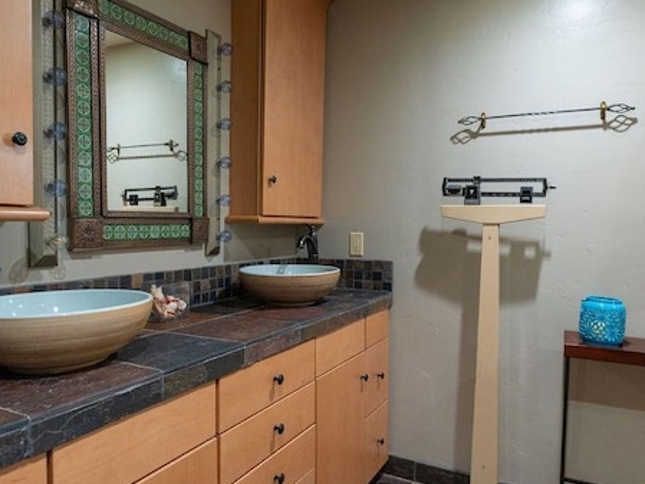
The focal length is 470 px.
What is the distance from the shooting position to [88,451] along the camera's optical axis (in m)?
0.86

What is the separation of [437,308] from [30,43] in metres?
1.81

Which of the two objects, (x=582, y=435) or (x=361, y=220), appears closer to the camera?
(x=582, y=435)

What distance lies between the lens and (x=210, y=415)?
114 cm

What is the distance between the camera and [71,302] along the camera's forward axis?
4.31 ft

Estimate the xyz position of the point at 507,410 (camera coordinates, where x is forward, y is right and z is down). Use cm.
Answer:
(205, 82, 74)

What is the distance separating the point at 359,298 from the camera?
212 centimetres

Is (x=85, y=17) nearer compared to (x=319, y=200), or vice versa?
(x=85, y=17)

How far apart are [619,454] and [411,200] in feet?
4.45

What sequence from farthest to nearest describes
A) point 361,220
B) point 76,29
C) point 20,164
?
1. point 361,220
2. point 76,29
3. point 20,164

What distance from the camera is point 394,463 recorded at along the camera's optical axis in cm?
229

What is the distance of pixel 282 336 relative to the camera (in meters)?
1.42

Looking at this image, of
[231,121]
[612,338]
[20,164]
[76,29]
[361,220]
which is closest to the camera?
[20,164]

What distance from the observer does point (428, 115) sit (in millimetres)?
2191

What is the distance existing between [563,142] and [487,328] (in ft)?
2.72

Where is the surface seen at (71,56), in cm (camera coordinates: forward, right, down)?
(138, -74, -55)

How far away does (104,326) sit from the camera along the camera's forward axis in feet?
3.18

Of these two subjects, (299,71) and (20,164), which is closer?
(20,164)

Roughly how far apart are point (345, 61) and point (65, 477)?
2131 mm

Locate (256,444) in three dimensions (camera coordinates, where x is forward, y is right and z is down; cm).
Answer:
(131, -19, 57)

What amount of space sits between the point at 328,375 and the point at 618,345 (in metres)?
1.06

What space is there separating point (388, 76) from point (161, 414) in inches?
73.0

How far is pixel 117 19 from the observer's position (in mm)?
1521
